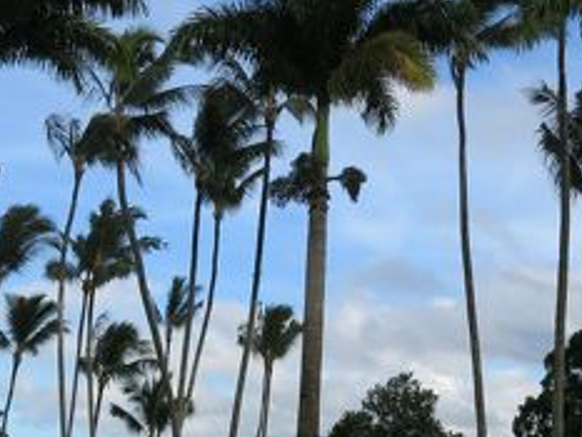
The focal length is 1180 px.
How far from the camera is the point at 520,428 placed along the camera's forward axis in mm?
56920

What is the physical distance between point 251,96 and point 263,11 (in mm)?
7737

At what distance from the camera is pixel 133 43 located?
2523cm

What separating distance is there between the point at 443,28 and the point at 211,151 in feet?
37.3

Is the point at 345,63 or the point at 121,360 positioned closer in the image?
the point at 345,63

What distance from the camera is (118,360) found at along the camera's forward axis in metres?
52.7

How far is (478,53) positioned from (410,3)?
249 inches

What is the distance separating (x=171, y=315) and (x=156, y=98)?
18.8 m

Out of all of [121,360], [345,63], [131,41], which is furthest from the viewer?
[121,360]

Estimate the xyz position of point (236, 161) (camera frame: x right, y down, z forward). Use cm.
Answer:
(-142, -155, 3203)

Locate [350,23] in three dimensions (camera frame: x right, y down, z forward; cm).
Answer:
(102, -336, 2023)

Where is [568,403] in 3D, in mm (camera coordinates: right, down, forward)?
(11652, 7840, 49118)

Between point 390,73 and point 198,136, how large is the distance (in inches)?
455

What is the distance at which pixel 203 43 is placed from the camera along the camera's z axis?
831 inches

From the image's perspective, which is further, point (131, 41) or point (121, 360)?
point (121, 360)

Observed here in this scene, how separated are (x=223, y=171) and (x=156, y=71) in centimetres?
434

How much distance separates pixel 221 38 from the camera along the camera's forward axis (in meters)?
20.9

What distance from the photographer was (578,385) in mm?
49308

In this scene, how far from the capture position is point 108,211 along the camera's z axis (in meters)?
42.8

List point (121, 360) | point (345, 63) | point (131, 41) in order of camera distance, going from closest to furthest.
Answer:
point (345, 63) < point (131, 41) < point (121, 360)

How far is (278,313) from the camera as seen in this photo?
51.6 metres
